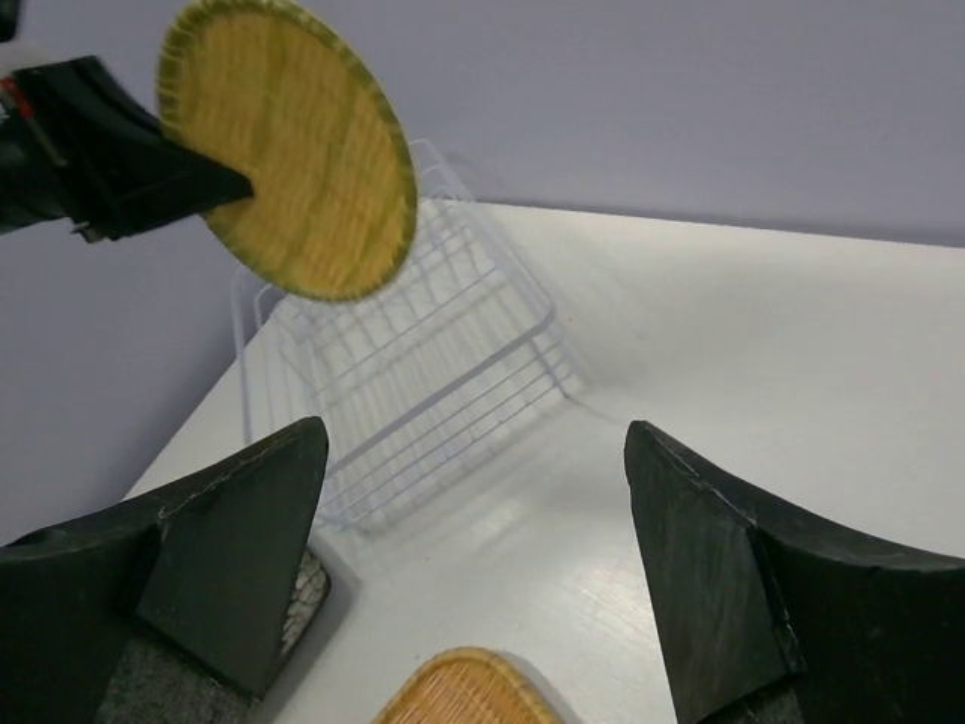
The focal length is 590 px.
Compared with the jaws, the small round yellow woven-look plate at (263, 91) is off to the left.
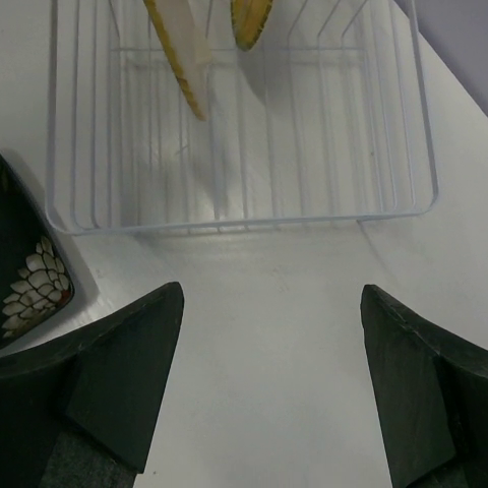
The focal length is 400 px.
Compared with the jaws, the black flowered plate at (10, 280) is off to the left.
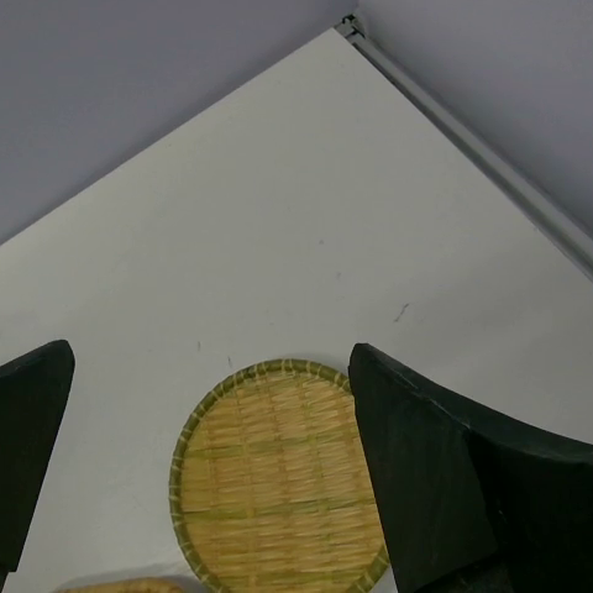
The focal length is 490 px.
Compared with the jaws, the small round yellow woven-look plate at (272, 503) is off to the right.
